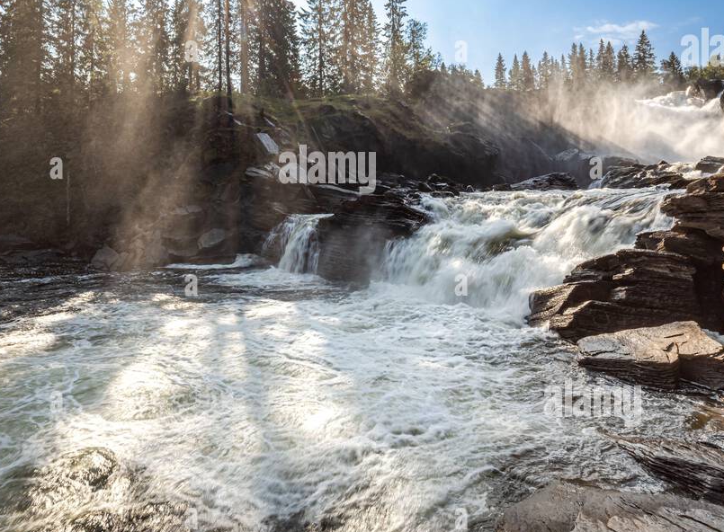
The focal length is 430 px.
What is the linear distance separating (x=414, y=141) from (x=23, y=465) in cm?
4305

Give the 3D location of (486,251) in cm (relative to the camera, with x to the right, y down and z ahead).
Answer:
(492, -79, 1777)

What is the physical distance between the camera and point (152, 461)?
6008mm

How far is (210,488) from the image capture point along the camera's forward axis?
5543 mm

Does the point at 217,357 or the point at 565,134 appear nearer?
the point at 217,357

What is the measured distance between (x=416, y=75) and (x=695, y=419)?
5964cm

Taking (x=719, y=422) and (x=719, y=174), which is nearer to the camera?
(x=719, y=422)

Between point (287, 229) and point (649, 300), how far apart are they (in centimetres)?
1910

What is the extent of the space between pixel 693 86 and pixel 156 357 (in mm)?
69671

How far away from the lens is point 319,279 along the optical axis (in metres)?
22.0

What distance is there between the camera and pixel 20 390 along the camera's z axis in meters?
7.84

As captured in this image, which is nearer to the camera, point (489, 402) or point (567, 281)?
point (489, 402)

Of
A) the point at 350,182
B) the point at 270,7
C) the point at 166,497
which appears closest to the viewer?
the point at 166,497

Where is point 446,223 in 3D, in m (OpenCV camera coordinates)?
(4.11, -2.35, 21.56)

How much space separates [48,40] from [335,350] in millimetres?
42214

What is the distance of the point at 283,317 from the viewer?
14340 mm

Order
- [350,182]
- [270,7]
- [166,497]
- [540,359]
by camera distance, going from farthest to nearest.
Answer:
1. [270,7]
2. [350,182]
3. [540,359]
4. [166,497]

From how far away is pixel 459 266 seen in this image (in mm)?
17790

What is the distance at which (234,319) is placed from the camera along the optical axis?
1386 cm

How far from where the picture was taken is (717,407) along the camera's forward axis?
7.74 meters

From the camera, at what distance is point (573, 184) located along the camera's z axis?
1486 inches

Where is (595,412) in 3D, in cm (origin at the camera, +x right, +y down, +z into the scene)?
(374, 227, 765)

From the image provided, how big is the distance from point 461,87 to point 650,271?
57.6 meters
